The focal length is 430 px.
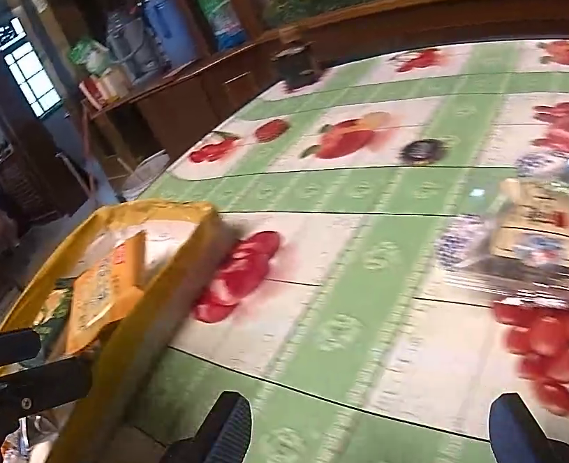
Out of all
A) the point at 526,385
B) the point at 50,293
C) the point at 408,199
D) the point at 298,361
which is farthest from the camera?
the point at 50,293

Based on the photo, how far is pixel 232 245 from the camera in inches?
13.03

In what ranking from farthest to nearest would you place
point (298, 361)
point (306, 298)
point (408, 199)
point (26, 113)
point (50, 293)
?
point (26, 113) > point (50, 293) > point (408, 199) > point (306, 298) > point (298, 361)

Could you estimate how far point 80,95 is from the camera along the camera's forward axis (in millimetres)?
2026

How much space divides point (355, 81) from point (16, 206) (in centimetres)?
445.7

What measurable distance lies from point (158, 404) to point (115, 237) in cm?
23.8

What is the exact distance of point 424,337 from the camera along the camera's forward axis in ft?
0.638

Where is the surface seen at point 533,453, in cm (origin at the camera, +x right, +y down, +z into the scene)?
(5.2, 4.7, 7.1)

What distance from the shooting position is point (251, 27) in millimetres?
1407

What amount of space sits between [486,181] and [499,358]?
0.142 m

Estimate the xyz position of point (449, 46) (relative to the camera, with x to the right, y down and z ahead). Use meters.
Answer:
(0.209, -0.258, 0.516)

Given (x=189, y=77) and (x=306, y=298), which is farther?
(x=189, y=77)

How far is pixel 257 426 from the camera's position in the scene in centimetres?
19.8

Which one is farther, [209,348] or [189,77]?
[189,77]

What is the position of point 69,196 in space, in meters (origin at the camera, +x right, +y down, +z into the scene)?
(-1.971, -0.364, 3.571)

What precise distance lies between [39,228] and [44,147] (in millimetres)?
861

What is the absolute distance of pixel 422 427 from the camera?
0.159 meters

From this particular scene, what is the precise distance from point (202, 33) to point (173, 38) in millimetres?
134

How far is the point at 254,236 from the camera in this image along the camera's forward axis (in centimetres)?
33.4

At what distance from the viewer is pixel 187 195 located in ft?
1.516

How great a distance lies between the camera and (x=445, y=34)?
1.072 m

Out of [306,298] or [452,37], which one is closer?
[306,298]

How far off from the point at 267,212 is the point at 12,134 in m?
3.816
